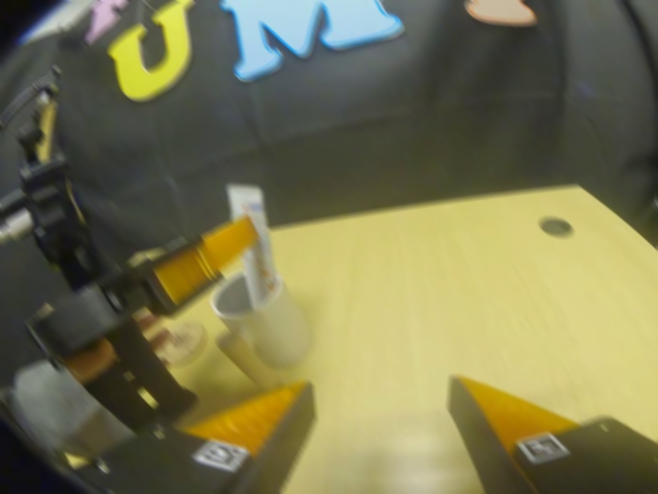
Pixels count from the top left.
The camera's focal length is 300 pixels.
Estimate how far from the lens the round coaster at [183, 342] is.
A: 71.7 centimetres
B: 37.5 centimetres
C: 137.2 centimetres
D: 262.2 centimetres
B: 37.5 centimetres
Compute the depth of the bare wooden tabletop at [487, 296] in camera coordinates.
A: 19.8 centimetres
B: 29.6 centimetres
B: 29.6 centimetres
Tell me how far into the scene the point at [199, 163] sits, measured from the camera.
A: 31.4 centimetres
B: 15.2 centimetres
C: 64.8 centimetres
C: 64.8 centimetres
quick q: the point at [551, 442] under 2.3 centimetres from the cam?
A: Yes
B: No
B: No
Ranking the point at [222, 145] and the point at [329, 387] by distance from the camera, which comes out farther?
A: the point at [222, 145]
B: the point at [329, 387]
A: the point at [222, 145]
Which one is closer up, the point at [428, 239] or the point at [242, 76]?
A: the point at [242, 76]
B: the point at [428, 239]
B: the point at [428, 239]
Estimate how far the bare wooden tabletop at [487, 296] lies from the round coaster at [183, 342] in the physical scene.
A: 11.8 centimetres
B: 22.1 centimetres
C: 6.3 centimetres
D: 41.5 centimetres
D: 41.5 centimetres
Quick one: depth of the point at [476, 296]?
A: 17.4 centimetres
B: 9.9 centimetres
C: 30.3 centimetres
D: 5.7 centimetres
C: 30.3 centimetres
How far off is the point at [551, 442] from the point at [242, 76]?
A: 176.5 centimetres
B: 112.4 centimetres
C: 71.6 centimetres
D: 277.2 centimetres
C: 71.6 centimetres
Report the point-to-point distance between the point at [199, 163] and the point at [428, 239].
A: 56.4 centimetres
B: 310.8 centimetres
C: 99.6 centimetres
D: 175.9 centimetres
A: 56.4 centimetres
